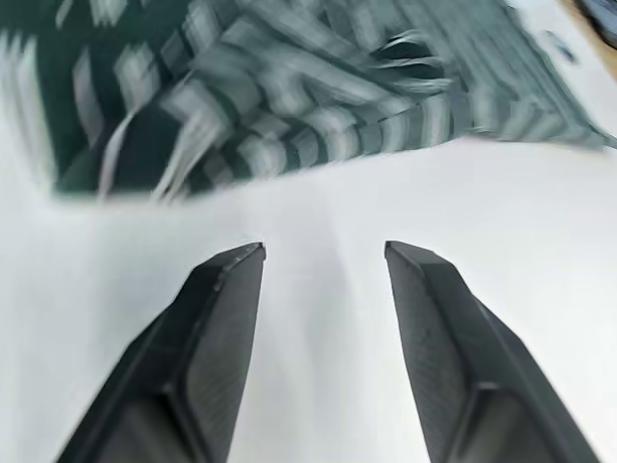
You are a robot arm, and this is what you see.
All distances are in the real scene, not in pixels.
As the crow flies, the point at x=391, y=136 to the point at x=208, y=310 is 7 inches.
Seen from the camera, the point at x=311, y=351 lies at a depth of 5 inches.
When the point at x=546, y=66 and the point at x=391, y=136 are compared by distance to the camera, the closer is the point at x=391, y=136.
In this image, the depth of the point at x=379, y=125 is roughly 8 inches.
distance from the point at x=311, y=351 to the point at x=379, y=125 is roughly 6 inches
